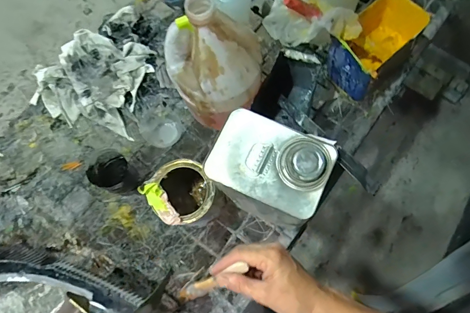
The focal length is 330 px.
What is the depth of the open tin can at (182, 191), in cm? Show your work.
Edge pixels: (162, 165), (207, 222)
Physical span: about 13.1 cm
Span in the image = sqrt((207 - 162)^2 + (222 - 165)^2) = 73 px
Depth = focal length * physical span / span in the image = 330 * 13.1 / 73 = 59.2 cm
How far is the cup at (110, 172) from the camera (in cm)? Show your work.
Edge pixels: (96, 157), (134, 191)
Physical span: about 9.8 cm
Span in the image = sqrt((134 - 96)^2 + (191 - 157)^2) = 51 px
Depth = focal length * physical span / span in the image = 330 * 9.8 / 51 = 63.4 cm
